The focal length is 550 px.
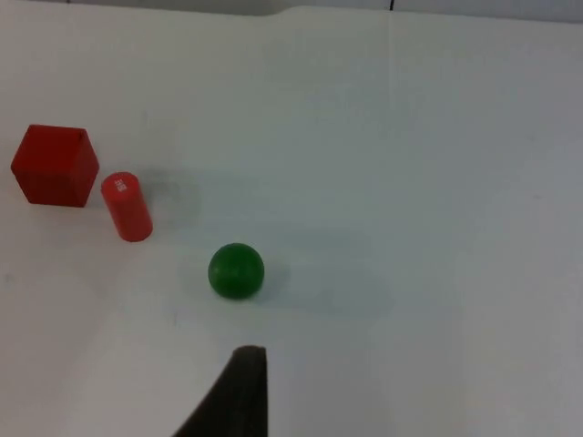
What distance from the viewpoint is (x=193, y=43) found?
621 mm

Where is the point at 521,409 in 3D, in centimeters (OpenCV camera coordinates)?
(16.3, 12.4, 39.6)

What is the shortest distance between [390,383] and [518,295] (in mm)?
134

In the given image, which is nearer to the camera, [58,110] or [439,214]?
[439,214]

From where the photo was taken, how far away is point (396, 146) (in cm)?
54.1

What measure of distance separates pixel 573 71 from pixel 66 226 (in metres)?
0.548

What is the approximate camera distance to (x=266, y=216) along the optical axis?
1.595ft

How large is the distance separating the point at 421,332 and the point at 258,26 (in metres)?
0.406

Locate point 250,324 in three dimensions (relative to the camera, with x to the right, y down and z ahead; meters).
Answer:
(-0.030, 0.069, 0.426)

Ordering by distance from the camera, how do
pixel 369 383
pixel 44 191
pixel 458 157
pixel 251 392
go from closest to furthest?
pixel 251 392, pixel 369 383, pixel 44 191, pixel 458 157

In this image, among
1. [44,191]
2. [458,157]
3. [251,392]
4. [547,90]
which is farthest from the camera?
[547,90]

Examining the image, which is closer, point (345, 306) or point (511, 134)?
point (345, 306)

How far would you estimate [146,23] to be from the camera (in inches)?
25.13

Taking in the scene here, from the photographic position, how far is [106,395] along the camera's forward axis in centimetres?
39.1

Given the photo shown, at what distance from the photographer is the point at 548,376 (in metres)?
0.411

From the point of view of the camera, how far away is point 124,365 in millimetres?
404

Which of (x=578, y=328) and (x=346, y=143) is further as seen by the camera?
(x=346, y=143)

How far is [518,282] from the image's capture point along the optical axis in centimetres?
45.6

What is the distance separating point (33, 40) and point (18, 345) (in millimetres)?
366

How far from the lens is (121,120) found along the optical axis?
547 mm

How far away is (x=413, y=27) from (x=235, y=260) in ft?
1.300

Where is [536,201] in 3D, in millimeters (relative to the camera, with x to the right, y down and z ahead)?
(222, -30, 507)

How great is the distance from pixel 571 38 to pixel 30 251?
62.2 cm
